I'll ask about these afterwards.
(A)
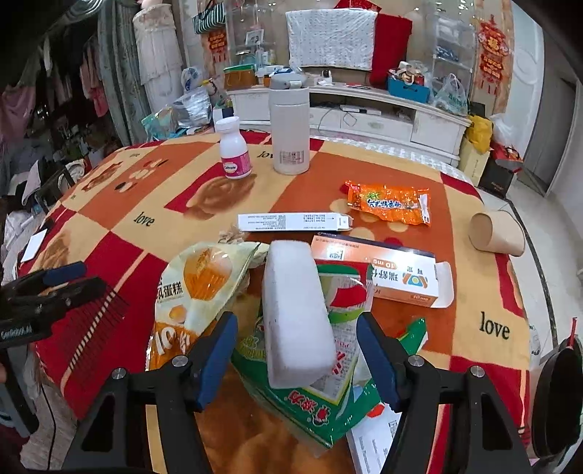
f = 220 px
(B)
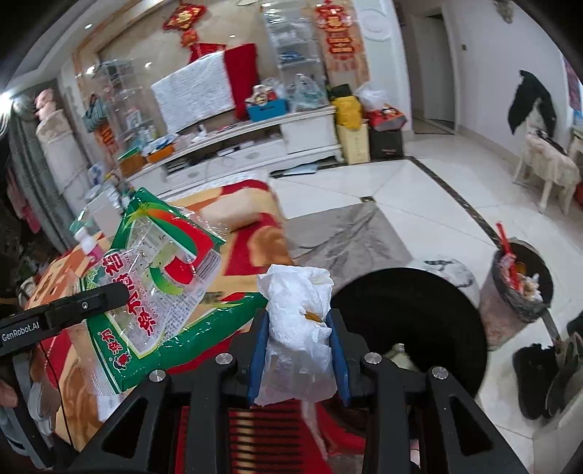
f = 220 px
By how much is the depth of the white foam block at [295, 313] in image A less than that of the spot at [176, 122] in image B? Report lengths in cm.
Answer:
149.7 cm
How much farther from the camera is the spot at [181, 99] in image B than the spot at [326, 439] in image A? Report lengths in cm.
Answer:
137.7 cm
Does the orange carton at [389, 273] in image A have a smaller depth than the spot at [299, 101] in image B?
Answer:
Yes
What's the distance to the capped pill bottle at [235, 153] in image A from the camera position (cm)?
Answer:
~33.5 cm
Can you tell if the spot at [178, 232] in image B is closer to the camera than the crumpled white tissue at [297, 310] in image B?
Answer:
No
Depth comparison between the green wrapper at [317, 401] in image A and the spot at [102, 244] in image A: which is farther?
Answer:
The spot at [102, 244] in image A
